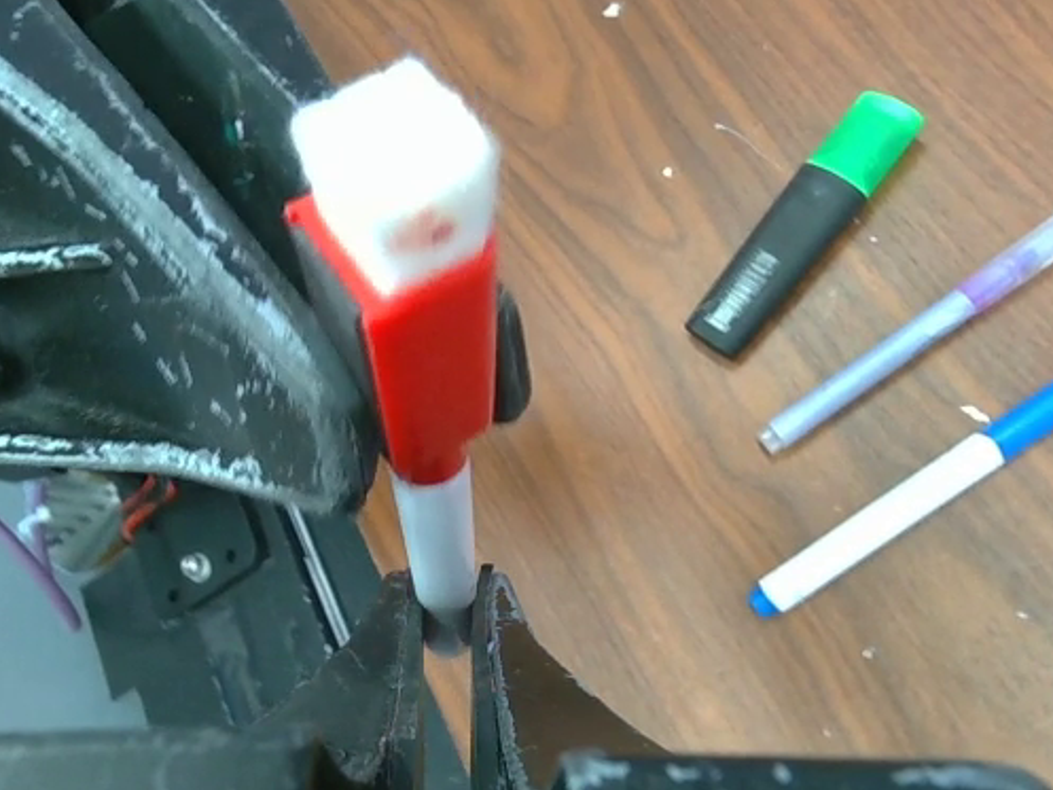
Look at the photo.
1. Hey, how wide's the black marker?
Around 2.5 centimetres.
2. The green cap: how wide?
Around 3.2 centimetres.
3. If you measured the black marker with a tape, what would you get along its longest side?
Around 10.5 centimetres.
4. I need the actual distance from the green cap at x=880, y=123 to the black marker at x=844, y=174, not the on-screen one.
Around 2.1 centimetres.
